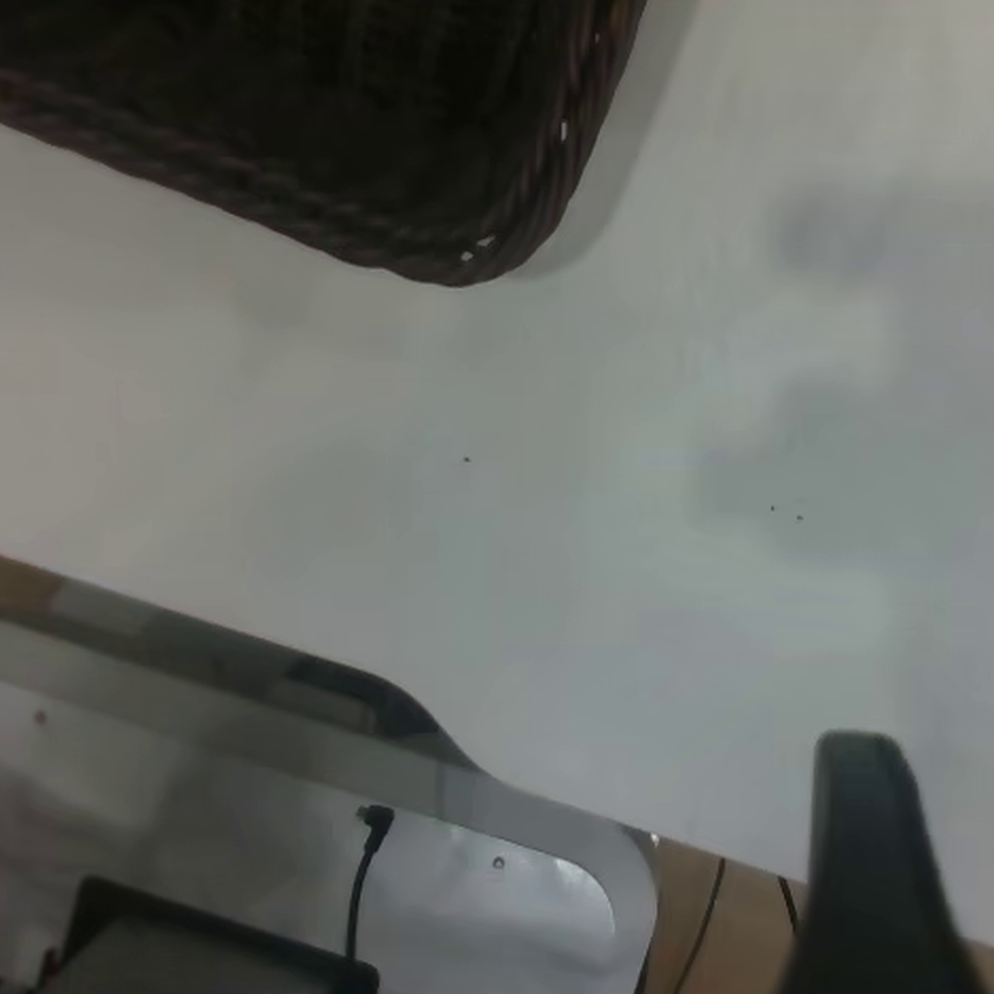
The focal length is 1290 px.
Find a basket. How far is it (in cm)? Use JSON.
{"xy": [410, 130], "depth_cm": 40.4}
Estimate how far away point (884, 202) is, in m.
0.422
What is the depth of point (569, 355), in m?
0.439
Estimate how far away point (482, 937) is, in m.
0.803
